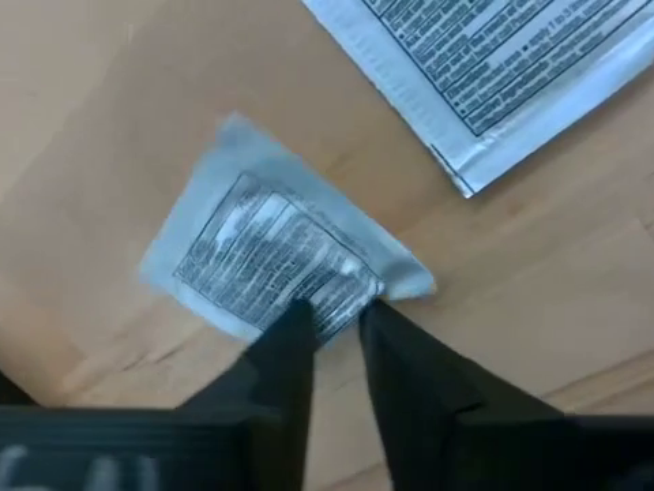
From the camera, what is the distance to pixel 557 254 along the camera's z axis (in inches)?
3.28

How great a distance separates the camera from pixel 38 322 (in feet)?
0.376

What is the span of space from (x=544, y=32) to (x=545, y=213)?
0.030 metres

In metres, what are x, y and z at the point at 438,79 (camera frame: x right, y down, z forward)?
(0.018, -0.027, 0.073)

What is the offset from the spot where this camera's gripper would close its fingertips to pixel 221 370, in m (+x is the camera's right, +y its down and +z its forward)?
(-0.032, 0.012, 0.002)

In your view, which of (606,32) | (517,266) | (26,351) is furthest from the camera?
(26,351)

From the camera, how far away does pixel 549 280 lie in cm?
8.6

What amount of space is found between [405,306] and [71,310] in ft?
0.277

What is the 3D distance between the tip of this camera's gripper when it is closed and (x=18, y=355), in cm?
9.6

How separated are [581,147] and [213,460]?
7.3cm

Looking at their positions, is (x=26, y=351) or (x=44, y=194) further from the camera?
(x=26, y=351)

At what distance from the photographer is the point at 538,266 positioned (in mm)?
85

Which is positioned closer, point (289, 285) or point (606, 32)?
point (606, 32)

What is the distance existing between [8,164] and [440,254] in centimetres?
9.4

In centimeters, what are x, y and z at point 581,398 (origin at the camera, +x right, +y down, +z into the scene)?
(5.5, 3.3, 9.8)

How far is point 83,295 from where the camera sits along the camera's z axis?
0.353 feet

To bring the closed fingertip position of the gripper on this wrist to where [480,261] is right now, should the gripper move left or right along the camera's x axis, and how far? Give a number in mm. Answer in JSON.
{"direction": "right", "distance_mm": 25}

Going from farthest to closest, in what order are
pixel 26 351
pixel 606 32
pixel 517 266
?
pixel 26 351 > pixel 517 266 > pixel 606 32

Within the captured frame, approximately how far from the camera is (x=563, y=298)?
0.286 ft

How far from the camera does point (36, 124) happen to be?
0.287 ft

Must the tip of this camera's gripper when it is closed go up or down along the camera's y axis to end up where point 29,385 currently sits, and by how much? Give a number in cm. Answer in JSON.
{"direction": "down", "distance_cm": 2.3}

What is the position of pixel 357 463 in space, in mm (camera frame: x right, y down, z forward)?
(8, 59, 119)

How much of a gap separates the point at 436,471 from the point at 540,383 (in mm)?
44

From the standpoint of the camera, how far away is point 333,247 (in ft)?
0.292

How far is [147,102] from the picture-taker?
0.269 feet

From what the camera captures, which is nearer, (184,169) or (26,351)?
(184,169)
